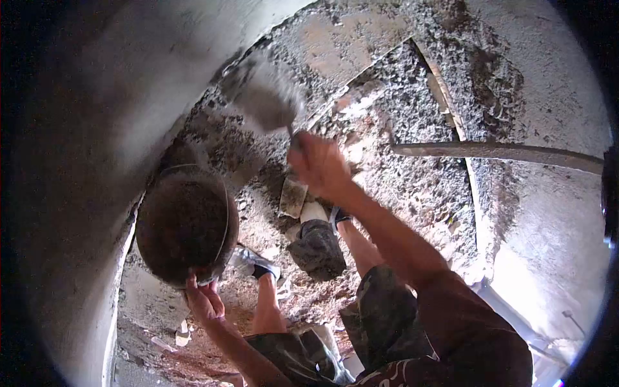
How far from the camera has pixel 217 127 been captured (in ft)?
1.402

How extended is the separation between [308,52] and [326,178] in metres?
0.337

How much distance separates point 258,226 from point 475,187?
1.103 m

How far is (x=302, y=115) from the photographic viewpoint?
453mm

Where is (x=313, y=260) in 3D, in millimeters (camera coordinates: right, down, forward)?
(-2, 156, 471)

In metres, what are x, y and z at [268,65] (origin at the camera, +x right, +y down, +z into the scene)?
(-0.109, -0.306, 0.383)

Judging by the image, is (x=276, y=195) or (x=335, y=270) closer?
(x=335, y=270)

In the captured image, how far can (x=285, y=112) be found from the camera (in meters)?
0.319

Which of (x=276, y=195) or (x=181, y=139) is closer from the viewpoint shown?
(x=181, y=139)

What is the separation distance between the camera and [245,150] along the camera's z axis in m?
0.473

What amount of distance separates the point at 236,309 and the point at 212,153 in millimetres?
797

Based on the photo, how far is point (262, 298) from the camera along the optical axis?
54.1 centimetres

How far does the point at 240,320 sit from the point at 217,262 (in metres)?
0.784

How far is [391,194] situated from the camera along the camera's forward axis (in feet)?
2.693

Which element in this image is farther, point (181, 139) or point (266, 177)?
point (266, 177)

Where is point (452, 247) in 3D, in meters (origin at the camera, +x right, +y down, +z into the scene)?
(1.031, 0.382, 1.188)

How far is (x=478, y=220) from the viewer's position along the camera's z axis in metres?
1.076

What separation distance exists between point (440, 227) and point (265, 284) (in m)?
0.986

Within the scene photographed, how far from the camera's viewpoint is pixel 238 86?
0.264 meters

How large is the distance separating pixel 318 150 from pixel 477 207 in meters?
1.238

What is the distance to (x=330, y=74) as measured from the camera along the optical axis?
1.369ft
